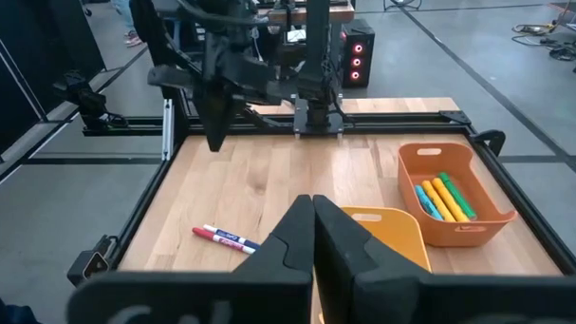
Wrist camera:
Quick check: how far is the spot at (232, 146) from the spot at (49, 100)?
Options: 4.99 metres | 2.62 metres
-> 2.62 metres
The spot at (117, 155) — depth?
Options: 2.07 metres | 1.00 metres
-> 2.07 metres
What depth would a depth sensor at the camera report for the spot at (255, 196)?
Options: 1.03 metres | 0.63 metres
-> 0.63 metres
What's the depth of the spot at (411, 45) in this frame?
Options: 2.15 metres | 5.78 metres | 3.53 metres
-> 3.53 metres
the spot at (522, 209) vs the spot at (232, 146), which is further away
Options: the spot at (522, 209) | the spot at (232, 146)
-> the spot at (232, 146)
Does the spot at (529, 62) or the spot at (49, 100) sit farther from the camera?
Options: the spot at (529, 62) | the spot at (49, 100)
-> the spot at (529, 62)
